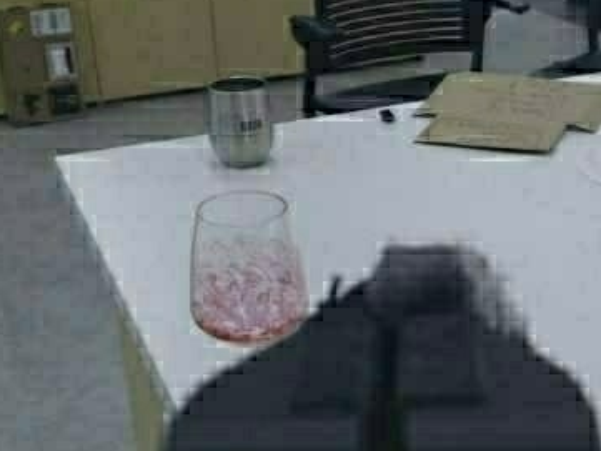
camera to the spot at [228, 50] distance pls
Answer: approx. 14.2 ft
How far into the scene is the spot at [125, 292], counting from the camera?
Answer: approx. 3.5 ft
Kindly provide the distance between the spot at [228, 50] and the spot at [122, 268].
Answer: approx. 10.8 ft
